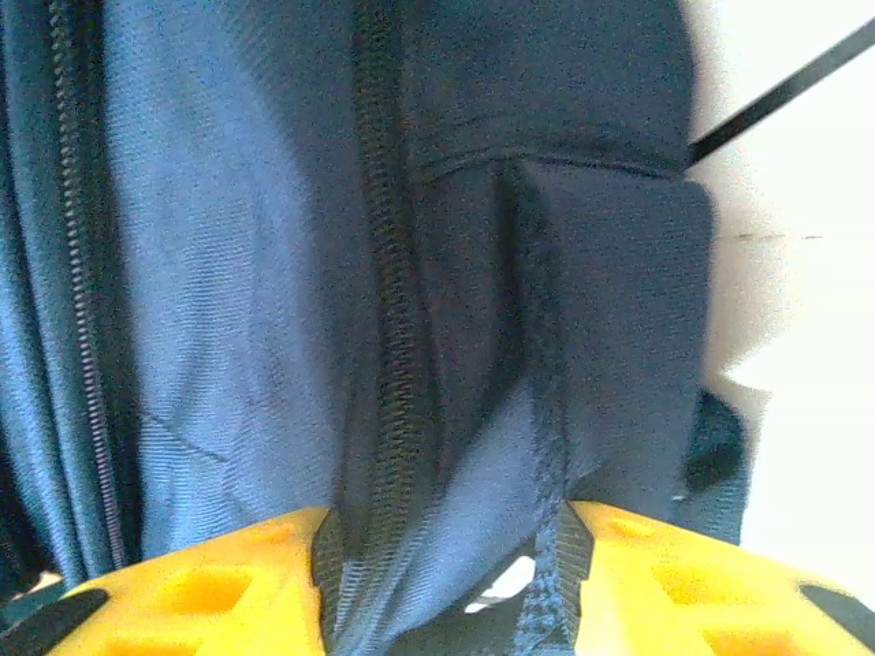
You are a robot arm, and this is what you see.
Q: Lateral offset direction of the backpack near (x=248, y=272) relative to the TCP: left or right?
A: left
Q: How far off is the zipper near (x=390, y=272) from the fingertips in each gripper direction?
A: left: 1.0cm; up: 4.2cm; forward: 1.6cm
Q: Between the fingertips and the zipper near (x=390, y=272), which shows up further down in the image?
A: the fingertips
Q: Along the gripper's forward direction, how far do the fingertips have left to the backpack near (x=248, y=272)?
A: 2.2cm
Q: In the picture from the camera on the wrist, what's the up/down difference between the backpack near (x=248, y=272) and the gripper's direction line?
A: up: 4.0cm
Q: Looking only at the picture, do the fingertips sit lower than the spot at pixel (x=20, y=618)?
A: no
